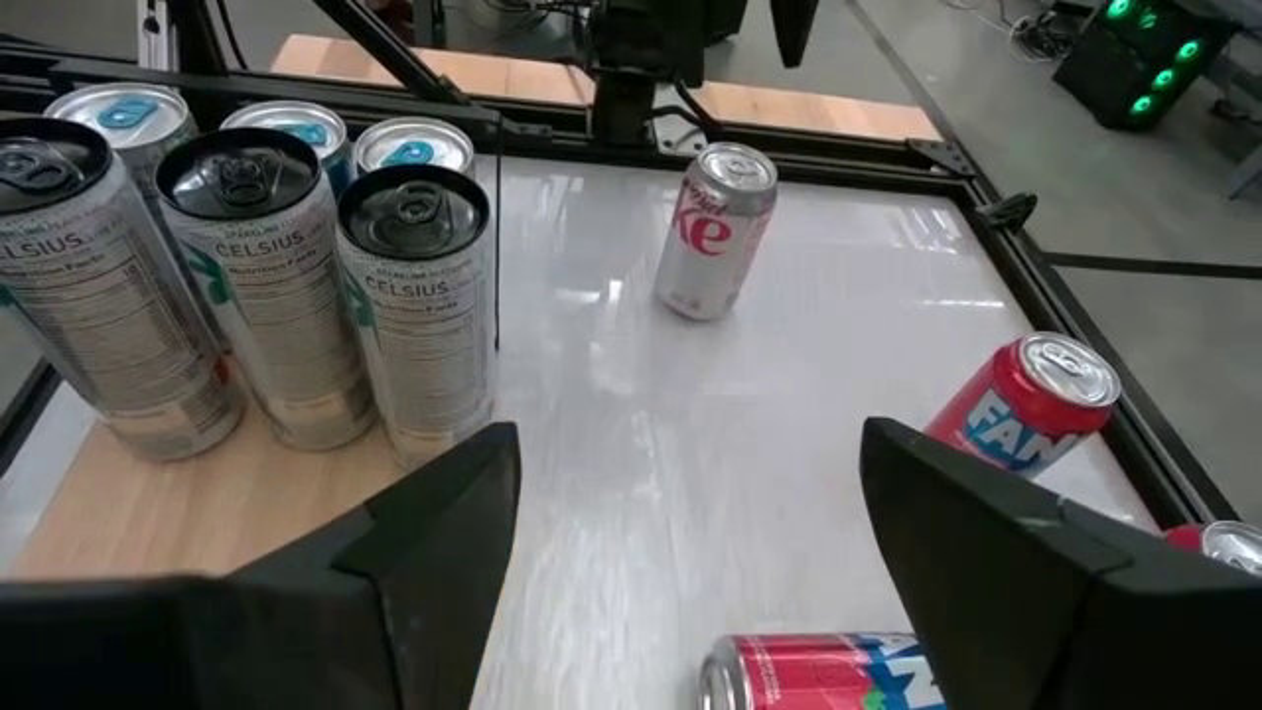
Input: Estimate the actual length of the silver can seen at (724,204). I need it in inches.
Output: 5.0
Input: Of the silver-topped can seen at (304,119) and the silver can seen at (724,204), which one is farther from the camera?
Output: silver can
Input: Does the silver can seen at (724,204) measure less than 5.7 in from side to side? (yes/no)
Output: yes
